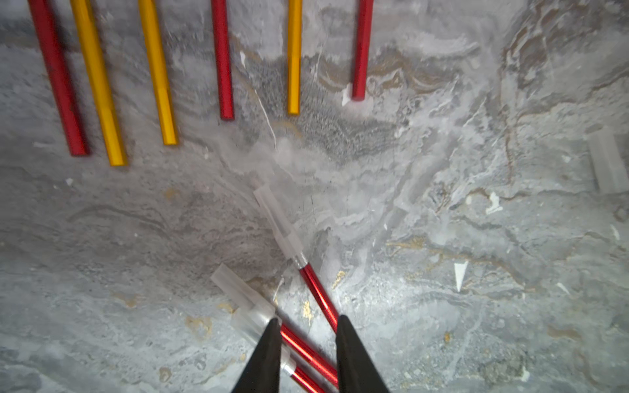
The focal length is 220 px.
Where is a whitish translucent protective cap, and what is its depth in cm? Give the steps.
Pixel: (285, 233)
Edge pixels: (261, 187), (295, 256)
Apparent size = √((295 − 261)² + (256 − 187)²) = 77 px
Actual size ≈ 4.3 cm
Depth = focal length × actual size / apparent size = 220 × 4.3 / 77 = 12.3 cm
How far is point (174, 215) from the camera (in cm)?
12.3
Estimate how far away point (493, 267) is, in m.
0.15
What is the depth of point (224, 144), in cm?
12.4
